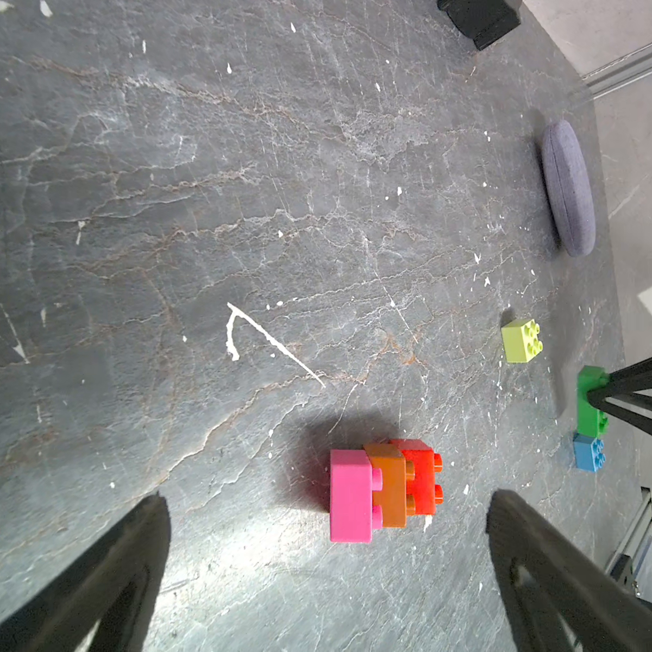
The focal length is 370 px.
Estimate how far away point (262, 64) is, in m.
0.194
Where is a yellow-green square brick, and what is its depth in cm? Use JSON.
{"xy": [521, 340], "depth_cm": 33.5}
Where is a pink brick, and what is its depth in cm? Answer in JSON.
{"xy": [354, 476], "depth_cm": 17.0}
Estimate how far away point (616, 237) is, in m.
0.709
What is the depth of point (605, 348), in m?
0.585
